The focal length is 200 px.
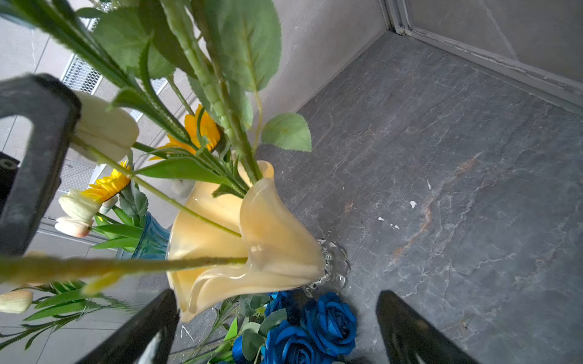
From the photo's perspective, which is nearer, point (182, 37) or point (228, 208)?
point (182, 37)

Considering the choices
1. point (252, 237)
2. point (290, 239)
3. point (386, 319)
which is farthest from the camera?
point (290, 239)

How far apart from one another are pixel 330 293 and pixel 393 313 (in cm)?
23.6

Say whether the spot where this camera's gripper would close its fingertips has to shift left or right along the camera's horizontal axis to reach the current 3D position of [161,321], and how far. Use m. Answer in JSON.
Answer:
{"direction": "left", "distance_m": 0.046}

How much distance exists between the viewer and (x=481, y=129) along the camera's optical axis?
0.915 feet

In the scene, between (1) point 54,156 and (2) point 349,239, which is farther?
(2) point 349,239

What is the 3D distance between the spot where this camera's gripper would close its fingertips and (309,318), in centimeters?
20.0

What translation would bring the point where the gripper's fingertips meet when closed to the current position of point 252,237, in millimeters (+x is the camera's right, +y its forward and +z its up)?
(-23, 61, 12)

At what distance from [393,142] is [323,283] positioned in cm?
25.0

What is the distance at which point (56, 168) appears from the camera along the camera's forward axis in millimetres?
85

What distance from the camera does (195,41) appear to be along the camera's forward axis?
100mm

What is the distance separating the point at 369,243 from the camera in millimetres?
309

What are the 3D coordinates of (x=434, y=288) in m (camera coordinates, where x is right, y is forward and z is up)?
(0.183, 0.241, -0.118)

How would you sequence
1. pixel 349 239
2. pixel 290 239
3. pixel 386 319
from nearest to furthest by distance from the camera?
pixel 386 319
pixel 290 239
pixel 349 239

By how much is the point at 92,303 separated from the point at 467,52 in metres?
0.860

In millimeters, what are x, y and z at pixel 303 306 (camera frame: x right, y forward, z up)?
(32, 288, -164)

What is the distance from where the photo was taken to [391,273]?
275 millimetres

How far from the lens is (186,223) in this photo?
0.220m

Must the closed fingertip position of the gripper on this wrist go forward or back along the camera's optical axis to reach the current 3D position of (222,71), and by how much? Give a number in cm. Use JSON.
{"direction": "forward", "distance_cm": 2.6}

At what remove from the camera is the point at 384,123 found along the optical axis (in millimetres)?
382

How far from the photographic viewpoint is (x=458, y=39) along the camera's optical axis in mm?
395

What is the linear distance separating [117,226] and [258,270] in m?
0.275

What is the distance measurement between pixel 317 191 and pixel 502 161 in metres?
0.262

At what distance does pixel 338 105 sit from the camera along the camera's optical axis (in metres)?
0.483

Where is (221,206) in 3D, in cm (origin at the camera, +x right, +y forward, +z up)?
(-6.8, 23.2, -2.5)

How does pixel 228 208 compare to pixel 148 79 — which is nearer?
pixel 148 79

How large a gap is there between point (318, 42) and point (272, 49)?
18.29 inches
